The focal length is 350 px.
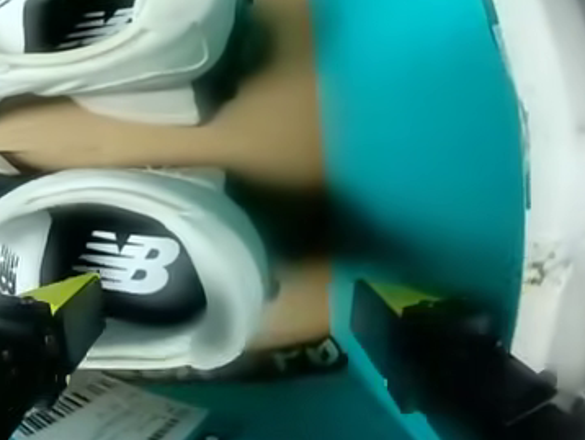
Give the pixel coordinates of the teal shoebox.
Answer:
[407,54]

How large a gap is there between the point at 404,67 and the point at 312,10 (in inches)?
4.42

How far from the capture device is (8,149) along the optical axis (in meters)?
0.166

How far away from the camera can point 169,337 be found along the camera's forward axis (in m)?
0.129

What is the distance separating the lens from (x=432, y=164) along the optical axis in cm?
11.3

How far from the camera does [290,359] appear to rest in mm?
206

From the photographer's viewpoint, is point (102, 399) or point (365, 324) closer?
point (365, 324)

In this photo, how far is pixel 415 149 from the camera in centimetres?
12.2

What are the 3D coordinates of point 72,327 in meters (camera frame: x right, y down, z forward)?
(-0.060, 0.034, 0.081)

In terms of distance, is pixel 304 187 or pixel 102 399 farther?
pixel 304 187

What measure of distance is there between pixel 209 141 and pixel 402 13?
0.132 metres

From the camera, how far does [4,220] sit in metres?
0.098

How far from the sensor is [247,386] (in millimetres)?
175

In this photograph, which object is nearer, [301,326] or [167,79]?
[167,79]

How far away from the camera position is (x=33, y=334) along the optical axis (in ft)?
0.198

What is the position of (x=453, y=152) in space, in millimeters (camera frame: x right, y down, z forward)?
(52, -19, 101)

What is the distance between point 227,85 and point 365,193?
0.105 metres

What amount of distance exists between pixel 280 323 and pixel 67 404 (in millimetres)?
137
